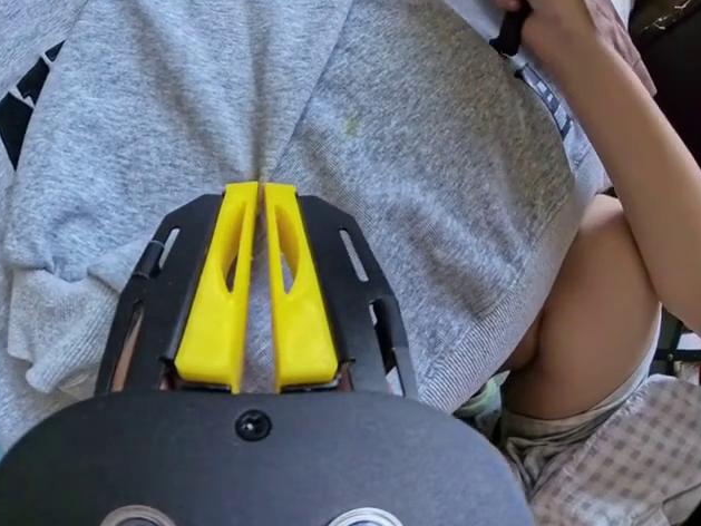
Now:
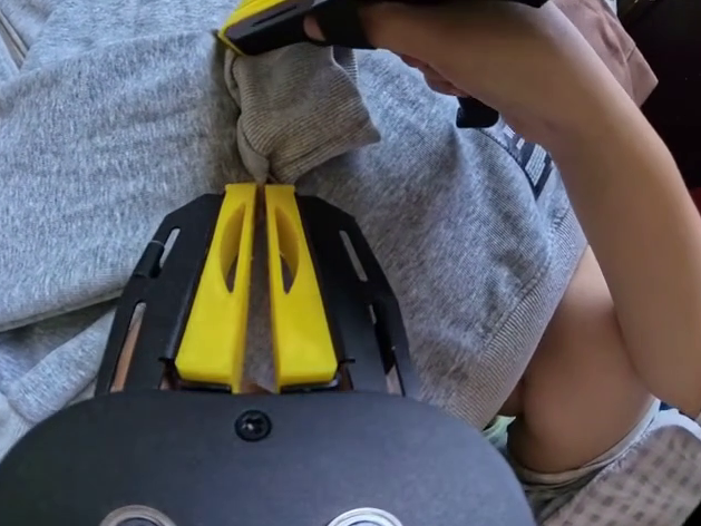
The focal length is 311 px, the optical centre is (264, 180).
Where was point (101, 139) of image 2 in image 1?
[212, 33]
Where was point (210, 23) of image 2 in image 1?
out of view
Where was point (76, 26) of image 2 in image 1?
out of view
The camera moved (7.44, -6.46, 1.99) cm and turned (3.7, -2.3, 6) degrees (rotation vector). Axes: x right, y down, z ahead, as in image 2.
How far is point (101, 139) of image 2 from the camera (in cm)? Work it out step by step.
In image 1: (212, 33)
Lens distortion: too large to triangulate
Depth ≈ 19.9 cm
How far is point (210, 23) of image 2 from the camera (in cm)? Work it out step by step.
In image 1: out of view, so can't triangulate
Depth ≈ 22.4 cm
